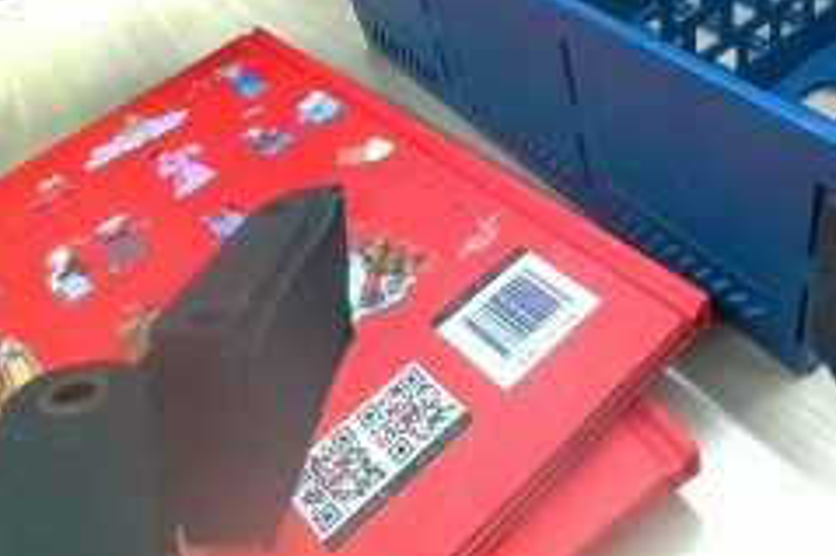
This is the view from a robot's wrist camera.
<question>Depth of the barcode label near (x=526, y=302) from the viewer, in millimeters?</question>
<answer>199 mm</answer>
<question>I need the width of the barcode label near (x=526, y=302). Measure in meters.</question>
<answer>0.032 m</answer>
